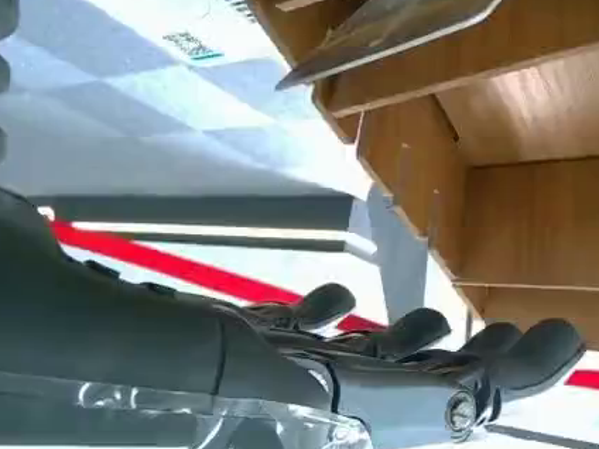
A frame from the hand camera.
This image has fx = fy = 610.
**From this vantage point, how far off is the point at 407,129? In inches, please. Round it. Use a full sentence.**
Looking through the camera, the point at 407,129 is about 9 in away.

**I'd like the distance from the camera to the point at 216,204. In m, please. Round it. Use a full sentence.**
The camera sees the point at 216,204 at a depth of 3.86 m.

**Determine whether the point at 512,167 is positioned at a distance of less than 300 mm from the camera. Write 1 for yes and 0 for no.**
1

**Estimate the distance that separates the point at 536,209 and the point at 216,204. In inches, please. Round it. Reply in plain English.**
Straight-line distance, the point at 536,209 to the point at 216,204: 145 in.

